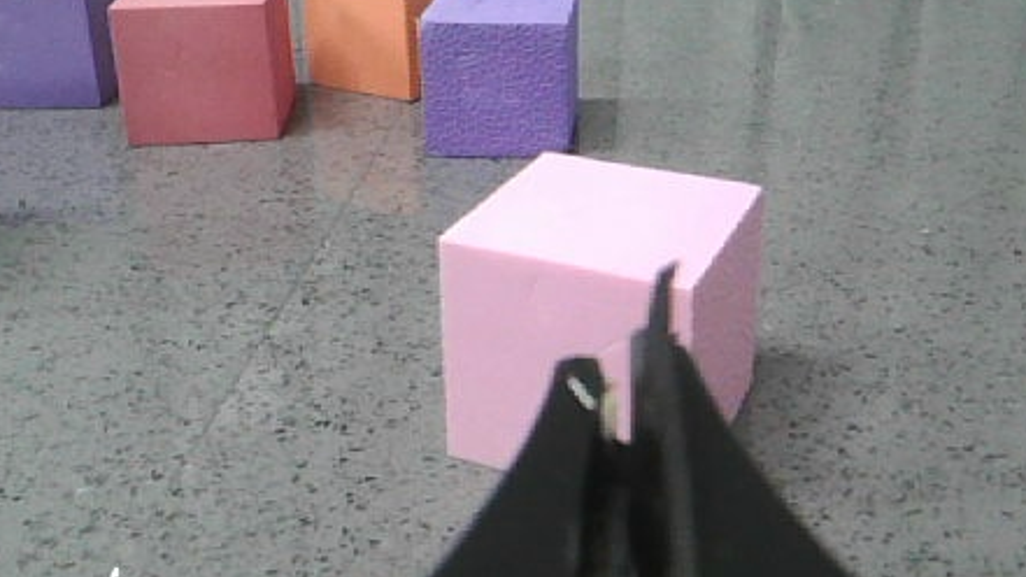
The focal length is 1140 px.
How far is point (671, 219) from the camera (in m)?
0.273
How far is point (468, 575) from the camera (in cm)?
7.6
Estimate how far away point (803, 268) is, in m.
0.376
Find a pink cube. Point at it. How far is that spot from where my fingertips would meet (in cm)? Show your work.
Where the fingertips would meet: at (633, 441), depth ≈ 11.7 cm
Pink cube: at (552, 264), depth ≈ 25.2 cm
Ahead = object depth − fingertip depth = 25.2 − 11.7 = 13.5 cm
Right of the fingertips ≈ -1.4 cm
Down from the fingertips ≈ -0.2 cm
Straight-line distance = √(ahead² + right² + down²) = √(13.5² + (-1.4)² + (-0.2)²) = 13.6 cm
